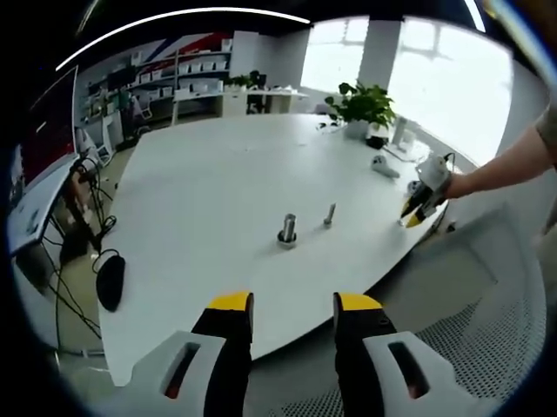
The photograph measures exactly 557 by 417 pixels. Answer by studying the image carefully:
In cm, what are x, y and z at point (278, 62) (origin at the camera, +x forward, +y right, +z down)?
(447.4, -36.4, -477.5)

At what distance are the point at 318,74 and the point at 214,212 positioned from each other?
5.017 metres

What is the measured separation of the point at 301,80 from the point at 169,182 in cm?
524.2

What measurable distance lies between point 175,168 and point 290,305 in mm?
551

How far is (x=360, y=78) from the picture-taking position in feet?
9.599

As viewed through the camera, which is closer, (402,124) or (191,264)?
(191,264)

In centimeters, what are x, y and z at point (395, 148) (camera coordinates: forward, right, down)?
(106.2, 72.5, -44.0)

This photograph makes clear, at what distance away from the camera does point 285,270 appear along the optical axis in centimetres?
31.3

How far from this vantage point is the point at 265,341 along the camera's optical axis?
0.706 feet

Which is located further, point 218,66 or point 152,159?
point 218,66

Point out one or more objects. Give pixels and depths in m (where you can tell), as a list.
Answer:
- potted plant [356, 109]: 0.914 m
- thick stud [289, 229]: 0.328 m
- black mouse [110, 282]

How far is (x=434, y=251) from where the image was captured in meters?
0.392

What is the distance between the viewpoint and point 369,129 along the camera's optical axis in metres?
1.014

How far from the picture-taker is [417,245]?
406 millimetres

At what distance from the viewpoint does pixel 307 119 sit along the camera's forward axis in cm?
126.7

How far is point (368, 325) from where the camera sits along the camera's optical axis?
2.63 inches

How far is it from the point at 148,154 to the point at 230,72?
18.445ft
